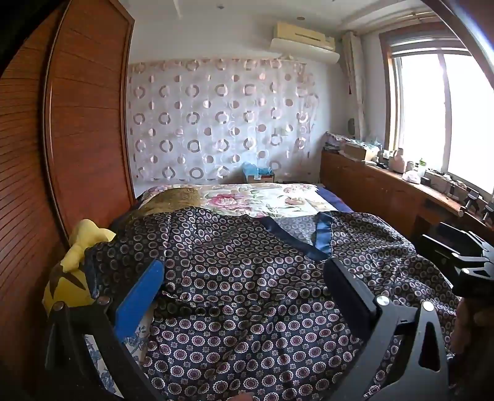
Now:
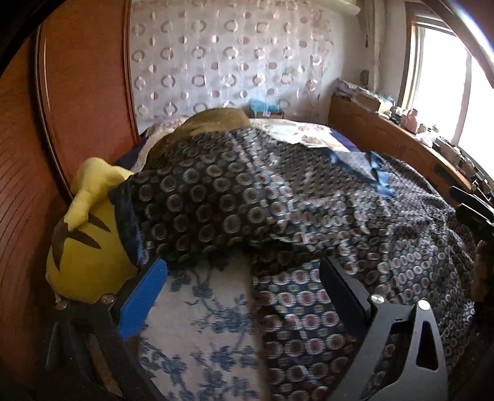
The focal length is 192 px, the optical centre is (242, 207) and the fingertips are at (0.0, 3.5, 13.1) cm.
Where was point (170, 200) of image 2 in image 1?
[111, 262]
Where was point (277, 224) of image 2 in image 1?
[167, 284]
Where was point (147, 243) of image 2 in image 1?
[99, 286]
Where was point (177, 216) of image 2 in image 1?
[115, 272]
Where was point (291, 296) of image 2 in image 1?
[172, 334]
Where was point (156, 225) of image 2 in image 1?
[105, 276]
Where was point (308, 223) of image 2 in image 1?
[199, 286]
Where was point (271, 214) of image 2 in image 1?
[165, 278]
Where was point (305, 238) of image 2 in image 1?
[192, 297]
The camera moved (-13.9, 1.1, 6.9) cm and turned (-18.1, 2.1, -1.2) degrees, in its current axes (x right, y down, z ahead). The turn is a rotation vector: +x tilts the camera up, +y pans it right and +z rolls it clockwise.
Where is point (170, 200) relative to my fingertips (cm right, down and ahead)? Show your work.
In image 1: (111, 262)
Lens distortion: too large to triangulate
Depth: about 16.7 cm
Right of the camera: about -6.6 cm
Down from the camera: about -0.7 cm
From the fingertips = (right, down, depth) - fingertips = (-6.6, -0.7, 16.7) - (0.0, 3.5, 13.1) = (-6.6, -4.2, 3.6) cm
Between the fingers? no
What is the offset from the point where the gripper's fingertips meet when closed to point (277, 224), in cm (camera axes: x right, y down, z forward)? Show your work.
In image 1: (167, 284)
Lens distortion: too large to triangulate
Depth: about 17.5 cm
Right of the camera = (x - centre x) * depth / focal length = (277 - 242) * 17.5 / 192 = 3.2 cm
Down from the camera = (y - centre y) * depth / focal length = (224 - 207) * 17.5 / 192 = 1.5 cm
From the fingertips = (right, down, depth) - fingertips = (3.2, 1.5, 17.5) - (0.0, 3.5, 13.1) = (3.2, -2.0, 4.4) cm
Between the fingers? no
